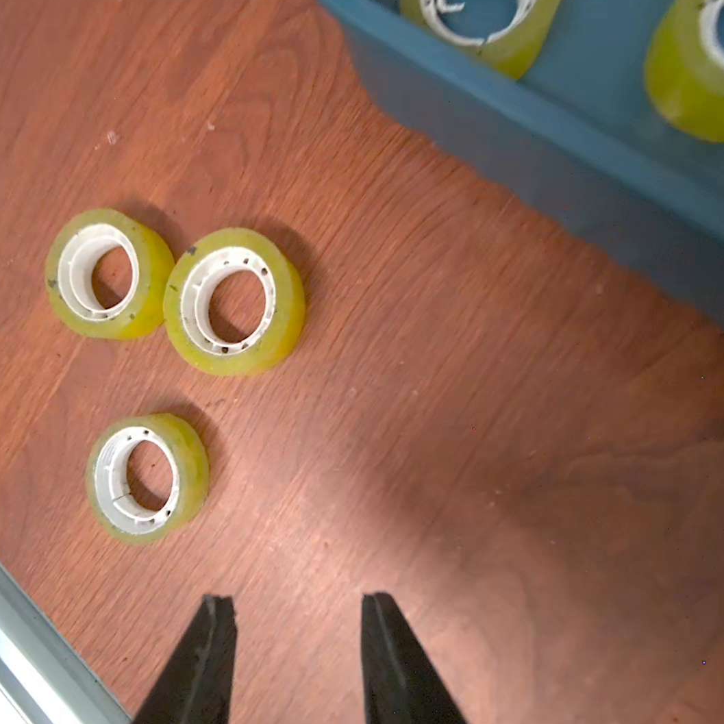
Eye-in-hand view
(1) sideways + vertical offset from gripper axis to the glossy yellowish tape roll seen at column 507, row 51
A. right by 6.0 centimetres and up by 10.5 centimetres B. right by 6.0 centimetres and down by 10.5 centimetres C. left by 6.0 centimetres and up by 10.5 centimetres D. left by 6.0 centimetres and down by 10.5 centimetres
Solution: A. right by 6.0 centimetres and up by 10.5 centimetres
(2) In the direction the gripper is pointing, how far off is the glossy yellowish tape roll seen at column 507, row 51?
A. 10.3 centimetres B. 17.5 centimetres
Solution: A. 10.3 centimetres
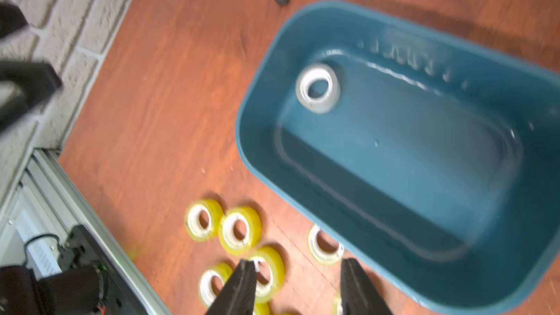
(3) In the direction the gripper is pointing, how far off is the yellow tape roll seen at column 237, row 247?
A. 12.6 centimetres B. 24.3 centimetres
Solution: A. 12.6 centimetres
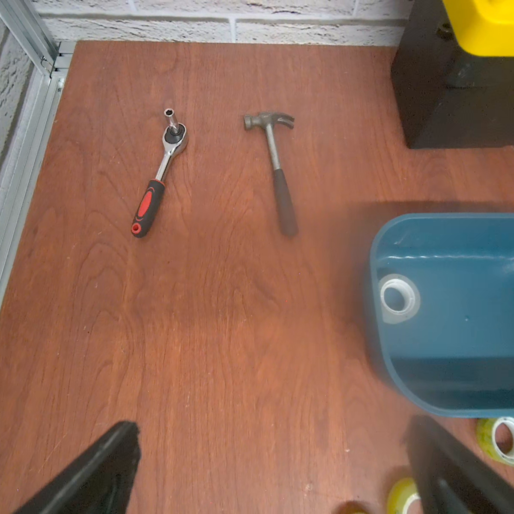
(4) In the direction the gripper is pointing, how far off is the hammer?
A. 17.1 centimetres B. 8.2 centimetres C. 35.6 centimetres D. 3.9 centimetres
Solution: C. 35.6 centimetres
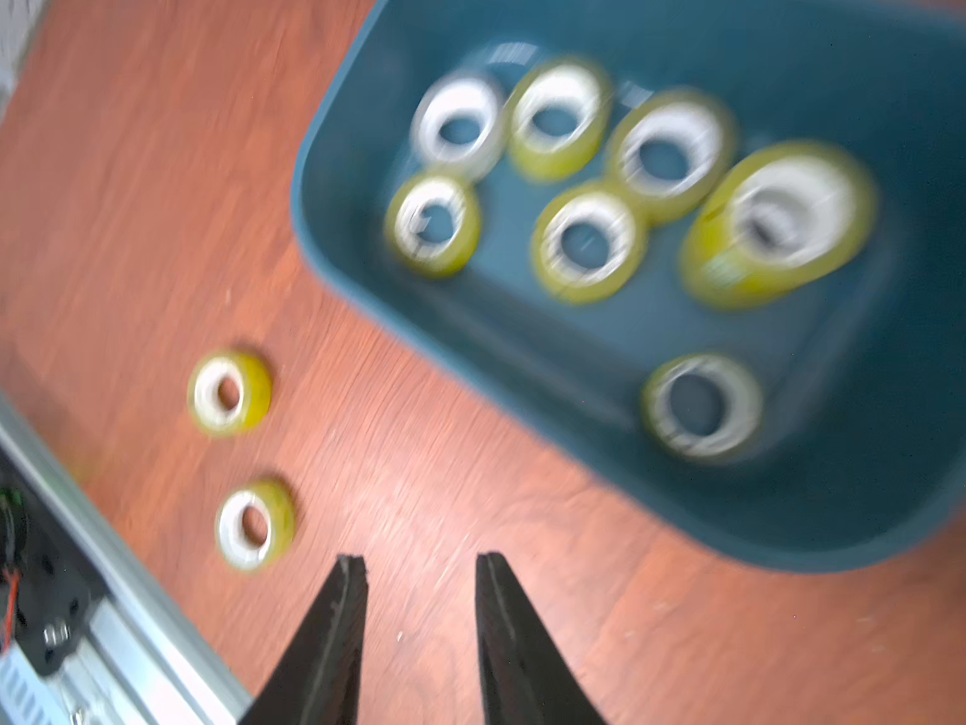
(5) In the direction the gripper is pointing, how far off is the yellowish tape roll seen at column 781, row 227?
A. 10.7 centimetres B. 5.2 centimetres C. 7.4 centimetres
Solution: A. 10.7 centimetres
